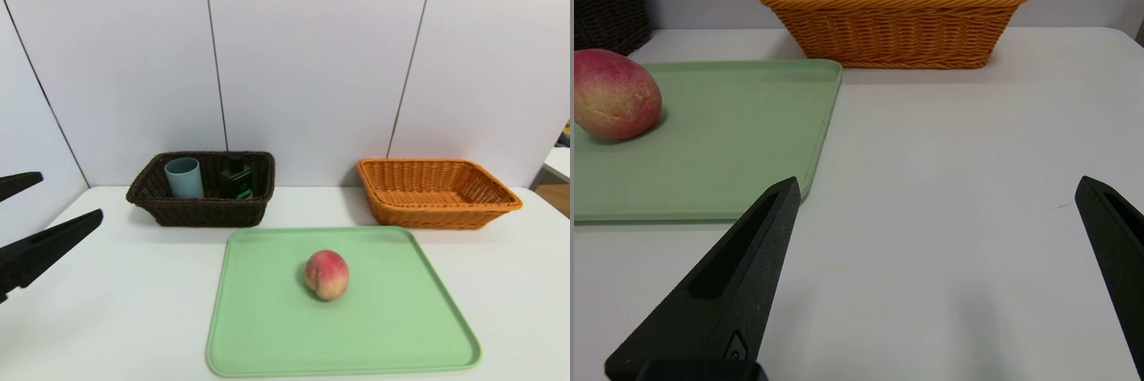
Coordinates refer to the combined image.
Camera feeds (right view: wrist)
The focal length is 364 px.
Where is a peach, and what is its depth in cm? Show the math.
Pixel: (608, 94)
Endpoints: (608, 51), (608, 140)
Span in pixels = 140 - 51 = 89 px
Physical span ≈ 7.7 cm
Depth = focal length * physical span / span in pixels = 364 * 7.7 / 89 = 31.5 cm
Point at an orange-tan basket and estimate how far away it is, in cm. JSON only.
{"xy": [891, 33], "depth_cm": 40.4}
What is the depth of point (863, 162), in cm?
30.8
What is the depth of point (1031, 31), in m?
0.546
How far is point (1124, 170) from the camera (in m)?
0.298
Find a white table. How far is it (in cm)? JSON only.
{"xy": [970, 168], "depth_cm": 30.1}
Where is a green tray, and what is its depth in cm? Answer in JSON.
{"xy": [713, 168], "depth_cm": 30.1}
